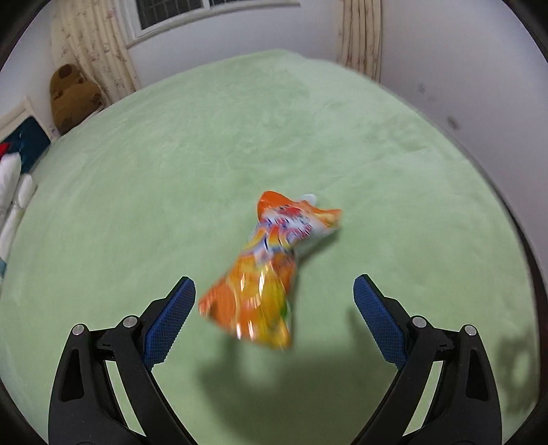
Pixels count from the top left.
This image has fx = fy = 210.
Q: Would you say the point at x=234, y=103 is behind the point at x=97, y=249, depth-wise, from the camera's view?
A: yes
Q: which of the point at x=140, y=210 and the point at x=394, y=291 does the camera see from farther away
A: the point at x=140, y=210
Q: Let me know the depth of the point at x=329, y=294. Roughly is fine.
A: 7 inches
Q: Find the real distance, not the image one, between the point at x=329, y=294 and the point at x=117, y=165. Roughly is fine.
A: 19 inches
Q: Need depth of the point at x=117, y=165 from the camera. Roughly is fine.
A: 14 inches
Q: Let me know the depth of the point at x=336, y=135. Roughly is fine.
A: 12 inches
